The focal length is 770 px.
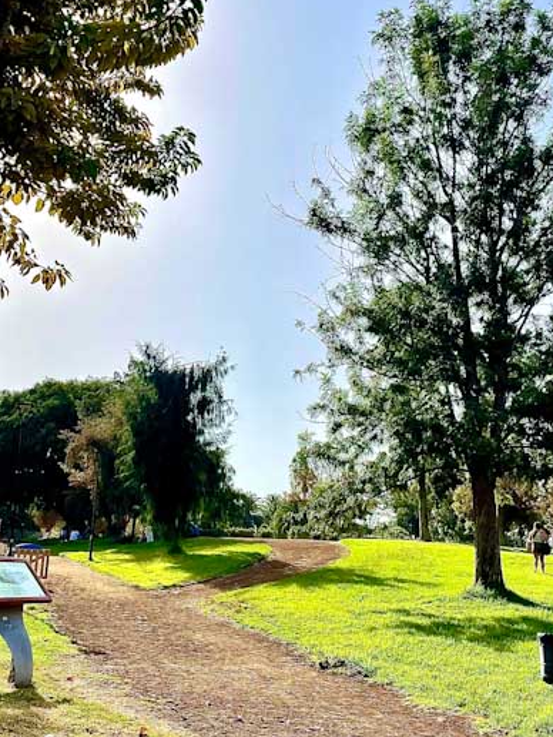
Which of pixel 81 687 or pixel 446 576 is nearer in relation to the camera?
pixel 81 687

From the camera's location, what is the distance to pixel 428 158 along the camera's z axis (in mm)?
21581

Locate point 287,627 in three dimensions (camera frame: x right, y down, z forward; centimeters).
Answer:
(22, 563, 1733)

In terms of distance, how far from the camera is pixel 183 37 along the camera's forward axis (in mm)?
6356

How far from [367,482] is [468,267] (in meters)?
6.46

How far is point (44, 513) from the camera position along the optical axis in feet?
215

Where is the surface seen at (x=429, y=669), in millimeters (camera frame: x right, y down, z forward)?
(2527, 4959, 13337)

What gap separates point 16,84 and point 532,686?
11295 millimetres

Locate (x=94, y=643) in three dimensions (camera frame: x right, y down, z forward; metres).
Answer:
(-3.27, 4.90, 14.09)

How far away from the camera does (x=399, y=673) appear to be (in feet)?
42.7

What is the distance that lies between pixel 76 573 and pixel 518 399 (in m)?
16.7

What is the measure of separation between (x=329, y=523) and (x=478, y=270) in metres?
7.93

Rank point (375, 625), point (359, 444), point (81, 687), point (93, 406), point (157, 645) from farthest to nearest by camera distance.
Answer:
point (93, 406)
point (359, 444)
point (375, 625)
point (157, 645)
point (81, 687)

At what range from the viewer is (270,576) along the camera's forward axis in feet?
86.9

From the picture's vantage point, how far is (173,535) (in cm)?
3377

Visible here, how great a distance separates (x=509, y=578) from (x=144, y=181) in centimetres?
2104

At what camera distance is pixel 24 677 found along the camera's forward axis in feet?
31.5

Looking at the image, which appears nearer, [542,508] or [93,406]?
[542,508]

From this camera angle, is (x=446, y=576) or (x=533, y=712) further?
(x=446, y=576)

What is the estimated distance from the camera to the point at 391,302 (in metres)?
20.3

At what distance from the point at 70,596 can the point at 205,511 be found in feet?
45.8

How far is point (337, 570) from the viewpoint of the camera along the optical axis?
89.8 ft

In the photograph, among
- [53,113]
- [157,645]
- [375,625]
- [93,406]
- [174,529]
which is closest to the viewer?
[53,113]
